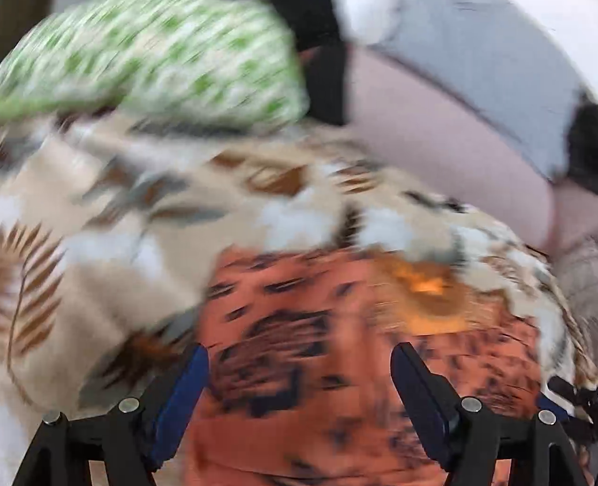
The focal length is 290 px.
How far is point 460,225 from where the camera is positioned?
0.493 m

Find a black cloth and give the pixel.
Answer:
(298,2)

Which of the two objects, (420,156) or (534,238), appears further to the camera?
(534,238)

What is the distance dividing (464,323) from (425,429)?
12.01 inches

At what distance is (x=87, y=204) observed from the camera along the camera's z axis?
227 millimetres

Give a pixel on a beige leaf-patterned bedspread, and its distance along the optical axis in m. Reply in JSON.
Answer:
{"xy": [62, 238], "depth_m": 0.200}

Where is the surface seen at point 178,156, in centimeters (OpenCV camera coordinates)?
(-14.0, -10.4, 31.0)

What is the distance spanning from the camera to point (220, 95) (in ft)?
1.013

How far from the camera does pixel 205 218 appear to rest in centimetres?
28.5

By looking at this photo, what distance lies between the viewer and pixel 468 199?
0.517 meters

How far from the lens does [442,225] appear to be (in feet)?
1.536

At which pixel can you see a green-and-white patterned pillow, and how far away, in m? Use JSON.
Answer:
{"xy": [157, 54], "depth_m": 0.259}

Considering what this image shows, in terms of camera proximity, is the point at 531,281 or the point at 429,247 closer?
the point at 429,247

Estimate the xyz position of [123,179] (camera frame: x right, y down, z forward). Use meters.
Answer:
(-0.191, -0.073, 0.272)

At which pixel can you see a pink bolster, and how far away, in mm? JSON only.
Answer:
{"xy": [440, 134], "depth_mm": 471}

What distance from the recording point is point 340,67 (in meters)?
0.428

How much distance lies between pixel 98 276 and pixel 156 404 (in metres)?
0.179

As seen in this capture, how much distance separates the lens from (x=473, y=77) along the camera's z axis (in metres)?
0.477

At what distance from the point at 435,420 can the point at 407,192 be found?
0.476 metres

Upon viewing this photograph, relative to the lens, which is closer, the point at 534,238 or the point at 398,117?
the point at 398,117

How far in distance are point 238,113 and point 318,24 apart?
0.251 metres
